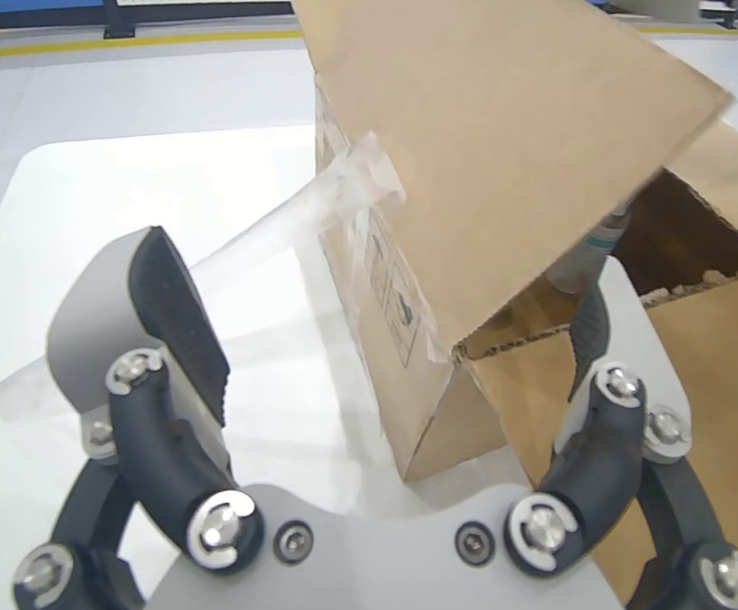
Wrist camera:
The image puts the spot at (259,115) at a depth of 1630 millimetres.
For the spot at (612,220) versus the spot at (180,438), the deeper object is the spot at (612,220).
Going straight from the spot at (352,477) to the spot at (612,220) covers 260 millimetres.
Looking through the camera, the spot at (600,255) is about 341 millimetres away.
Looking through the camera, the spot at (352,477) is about 292 millimetres away.
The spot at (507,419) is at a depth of 149 millimetres.
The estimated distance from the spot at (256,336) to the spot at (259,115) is 1538 millimetres.
